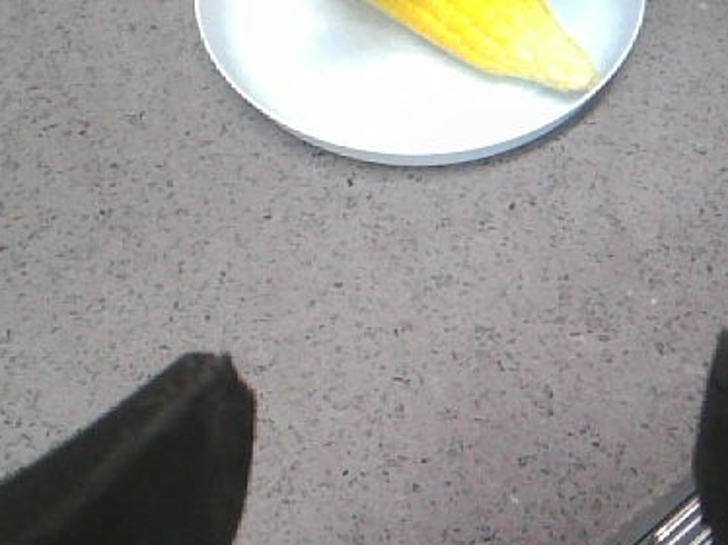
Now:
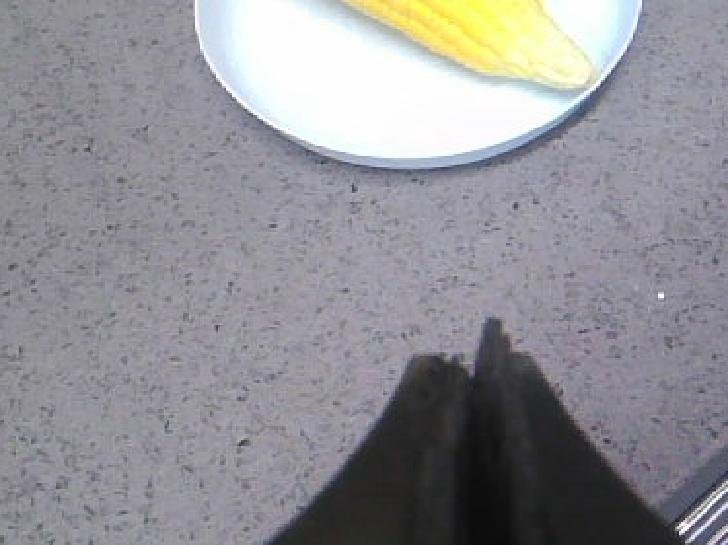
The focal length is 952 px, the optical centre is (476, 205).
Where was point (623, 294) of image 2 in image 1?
[616, 299]
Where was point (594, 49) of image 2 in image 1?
[597, 53]
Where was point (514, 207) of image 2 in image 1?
[511, 207]
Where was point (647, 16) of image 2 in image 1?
[649, 22]
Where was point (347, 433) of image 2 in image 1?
[336, 427]
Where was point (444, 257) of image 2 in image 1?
[439, 255]
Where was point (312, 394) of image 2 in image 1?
[302, 387]
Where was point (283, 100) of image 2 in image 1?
[281, 91]
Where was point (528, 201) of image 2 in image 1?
[524, 202]
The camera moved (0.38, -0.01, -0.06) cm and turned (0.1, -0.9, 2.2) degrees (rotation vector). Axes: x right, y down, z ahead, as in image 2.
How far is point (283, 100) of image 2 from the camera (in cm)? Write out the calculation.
Same point in image 1: (281, 91)
Lens distortion: small
Corrected for the turn = (281, 91) rotated by (-0.1, 0.9, -2.2) degrees = (292, 100)
Parallax in x = 292 - 283 = 9 px, too small to triangulate
Estimated depth ~ 37.6 cm
